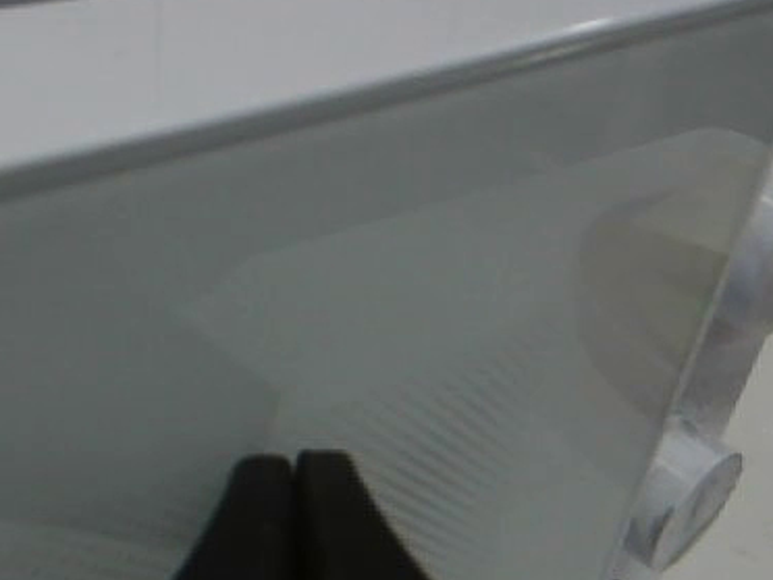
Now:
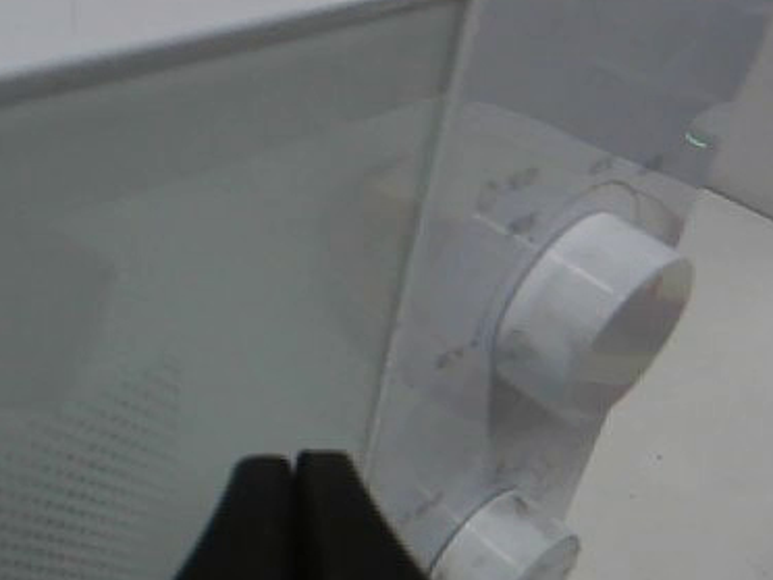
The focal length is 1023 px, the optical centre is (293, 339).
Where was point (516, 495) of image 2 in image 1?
[684, 419]
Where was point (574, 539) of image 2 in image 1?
[739, 457]
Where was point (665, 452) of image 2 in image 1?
out of view
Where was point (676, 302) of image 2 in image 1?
out of view
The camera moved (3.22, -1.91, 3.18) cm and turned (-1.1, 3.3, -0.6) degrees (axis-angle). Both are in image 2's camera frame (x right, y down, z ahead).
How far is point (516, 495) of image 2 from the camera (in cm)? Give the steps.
Match in image 1: (684, 419)
Lens distortion: small
With the camera's turn undone = (684, 419) rotated by (1.1, -3.3, 0.6) degrees = (617, 402)
Disparity in x = 617 - 516 = 101 px
Pixels from centre = 617 - 293 = 324 px
Depth = (focal length * move right - pixels from centre * move ahead) / disparity = (1023 * 3.22 - 324 * 3.18) / 101 = (3294.06 - 1030.32) / 101 = 2263.74 / 101 = 22.4 cm
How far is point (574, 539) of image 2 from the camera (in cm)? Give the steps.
Match in image 1: (739, 457)
Lens distortion: small
With the camera's turn undone = (739, 457) rotated by (1.1, -3.3, 0.6) degrees = (669, 439)
Disparity in y = 439 - 539 = -100 px
Pixels from centre = 439 - 339 = 100 px
Depth = (focal length * move down - pixels from centre * move ahead) / disparity = (1023 * (-1.91) - 100 * 3.18) / (-100) = (-1953.93 - 318) / (-100) = -2271.93 / (-100) = 22.7 cm
